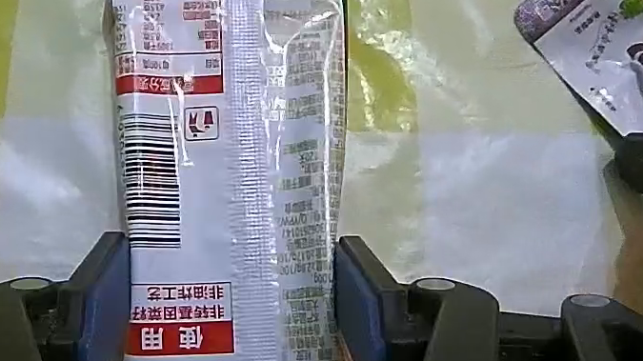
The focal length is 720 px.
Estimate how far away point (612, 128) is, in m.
0.194
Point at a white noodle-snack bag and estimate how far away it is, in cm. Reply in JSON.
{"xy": [226, 58], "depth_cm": 16.7}
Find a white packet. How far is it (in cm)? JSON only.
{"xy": [638, 24], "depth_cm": 19.0}
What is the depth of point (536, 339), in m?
0.094
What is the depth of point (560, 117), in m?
0.194
